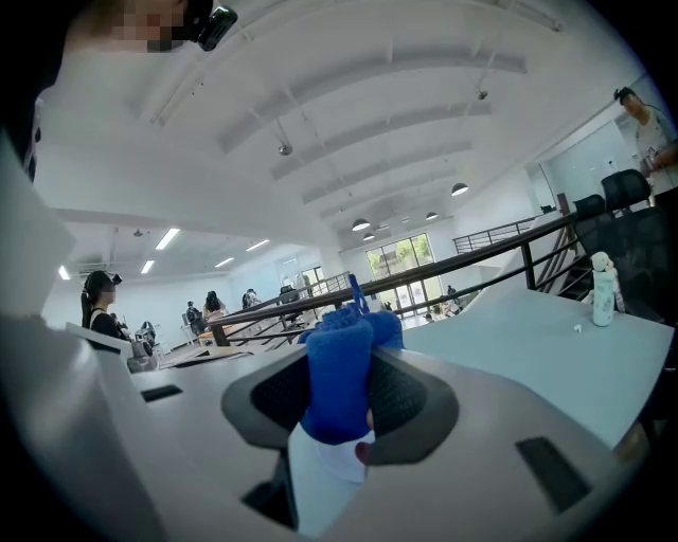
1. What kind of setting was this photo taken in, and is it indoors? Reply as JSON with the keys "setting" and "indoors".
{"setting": "open office or workspace", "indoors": true}
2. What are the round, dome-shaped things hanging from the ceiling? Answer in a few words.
Pendant lamps
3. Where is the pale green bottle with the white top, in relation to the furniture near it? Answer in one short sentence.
It is standing on the table on the right.
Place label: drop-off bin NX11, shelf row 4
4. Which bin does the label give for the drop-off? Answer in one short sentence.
The drop-off bin is NX11.
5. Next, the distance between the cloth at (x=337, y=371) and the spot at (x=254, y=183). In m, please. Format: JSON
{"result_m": 3.9}
